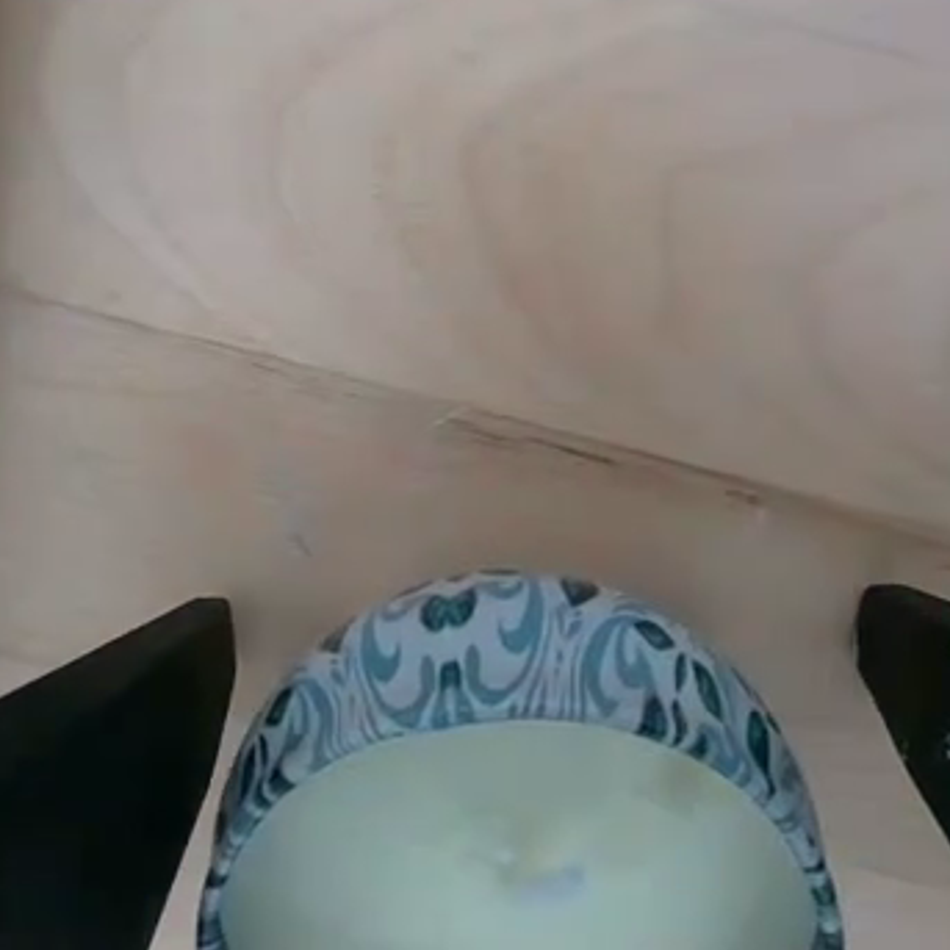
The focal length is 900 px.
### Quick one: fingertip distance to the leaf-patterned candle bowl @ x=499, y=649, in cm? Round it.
3

